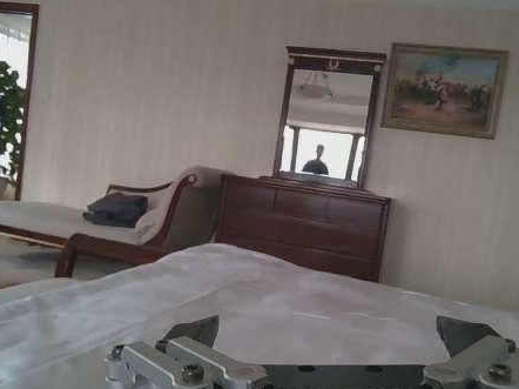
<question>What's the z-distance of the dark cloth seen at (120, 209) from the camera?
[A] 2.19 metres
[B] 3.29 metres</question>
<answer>[B]</answer>
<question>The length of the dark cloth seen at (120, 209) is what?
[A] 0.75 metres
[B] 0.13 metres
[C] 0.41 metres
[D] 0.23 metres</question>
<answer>[C]</answer>
